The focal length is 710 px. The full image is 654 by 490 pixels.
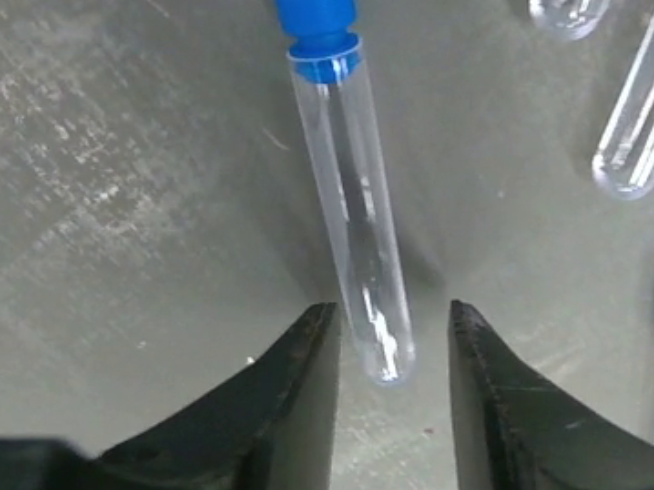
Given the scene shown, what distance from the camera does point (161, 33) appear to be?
0.124 meters

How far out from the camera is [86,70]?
12.7 centimetres

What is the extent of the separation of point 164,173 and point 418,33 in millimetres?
54

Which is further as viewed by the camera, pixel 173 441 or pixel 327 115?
pixel 327 115

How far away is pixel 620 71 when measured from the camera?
0.421 feet

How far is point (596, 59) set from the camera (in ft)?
0.417

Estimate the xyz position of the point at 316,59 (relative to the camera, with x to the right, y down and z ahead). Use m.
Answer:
(-0.002, -0.031, 0.118)

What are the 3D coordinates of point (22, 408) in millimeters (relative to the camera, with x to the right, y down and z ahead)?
(-69, 37, 168)

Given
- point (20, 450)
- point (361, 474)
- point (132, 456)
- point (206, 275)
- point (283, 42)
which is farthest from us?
point (361, 474)

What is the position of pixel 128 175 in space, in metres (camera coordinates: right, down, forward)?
(-0.037, -0.013, 0.138)

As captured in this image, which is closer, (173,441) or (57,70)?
(173,441)

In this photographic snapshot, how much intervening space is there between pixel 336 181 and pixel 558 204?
0.047 metres

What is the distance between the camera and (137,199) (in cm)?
14.1

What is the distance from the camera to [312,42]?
118mm

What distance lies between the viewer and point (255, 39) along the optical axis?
0.125 m

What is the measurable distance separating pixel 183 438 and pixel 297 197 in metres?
0.068

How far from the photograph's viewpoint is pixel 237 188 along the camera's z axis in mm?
140

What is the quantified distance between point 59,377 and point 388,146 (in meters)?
0.090

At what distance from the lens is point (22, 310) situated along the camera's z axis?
6.04 inches

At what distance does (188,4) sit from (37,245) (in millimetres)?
58

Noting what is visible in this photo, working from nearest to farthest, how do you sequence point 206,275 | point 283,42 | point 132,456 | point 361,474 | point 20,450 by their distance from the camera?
point 20,450, point 132,456, point 283,42, point 206,275, point 361,474
